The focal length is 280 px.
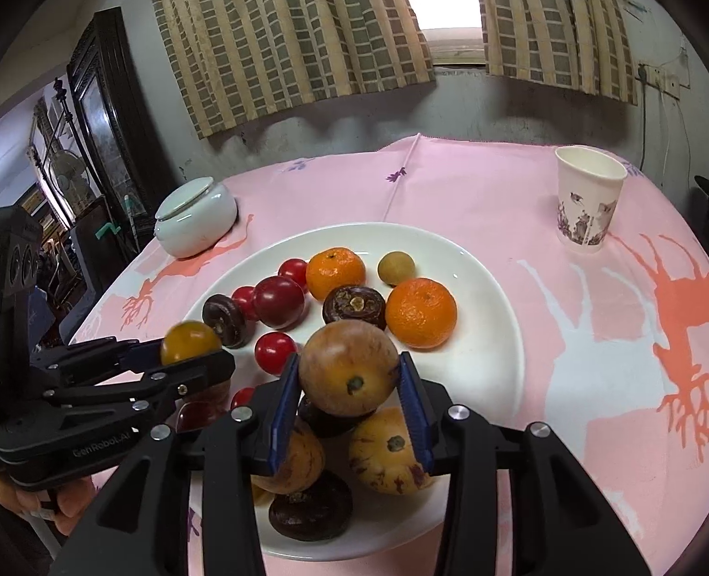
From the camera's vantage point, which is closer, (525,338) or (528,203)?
(525,338)

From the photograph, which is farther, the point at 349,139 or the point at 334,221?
the point at 349,139

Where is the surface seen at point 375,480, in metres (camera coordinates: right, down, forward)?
(0.009, 0.083, 0.101)

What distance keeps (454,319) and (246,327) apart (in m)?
0.154

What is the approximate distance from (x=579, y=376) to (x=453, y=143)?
0.401m

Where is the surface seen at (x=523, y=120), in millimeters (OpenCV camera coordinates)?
(513, -507, 623)

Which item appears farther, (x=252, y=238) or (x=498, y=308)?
(x=252, y=238)

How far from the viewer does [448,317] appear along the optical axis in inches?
6.28

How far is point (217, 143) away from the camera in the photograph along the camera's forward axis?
3.301ft

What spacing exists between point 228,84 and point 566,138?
113.3cm

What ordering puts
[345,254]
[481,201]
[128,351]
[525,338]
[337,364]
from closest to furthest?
[337,364] < [128,351] < [525,338] < [345,254] < [481,201]

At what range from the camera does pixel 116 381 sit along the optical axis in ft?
0.717

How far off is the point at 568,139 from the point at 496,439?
0.965 m

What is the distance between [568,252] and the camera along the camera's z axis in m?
0.198

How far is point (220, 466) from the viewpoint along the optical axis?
0.053 m

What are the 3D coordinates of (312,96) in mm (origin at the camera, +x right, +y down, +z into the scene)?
(-123, -569, 686)

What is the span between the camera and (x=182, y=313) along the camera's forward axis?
0.896 ft

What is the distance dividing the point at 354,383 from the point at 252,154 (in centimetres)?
115.8

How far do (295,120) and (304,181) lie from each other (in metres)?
0.631

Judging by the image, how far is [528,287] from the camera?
0.619ft

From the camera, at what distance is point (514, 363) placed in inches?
4.99

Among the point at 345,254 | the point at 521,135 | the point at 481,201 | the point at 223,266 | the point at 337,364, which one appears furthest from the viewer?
the point at 521,135

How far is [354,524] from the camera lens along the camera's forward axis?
0.323 ft
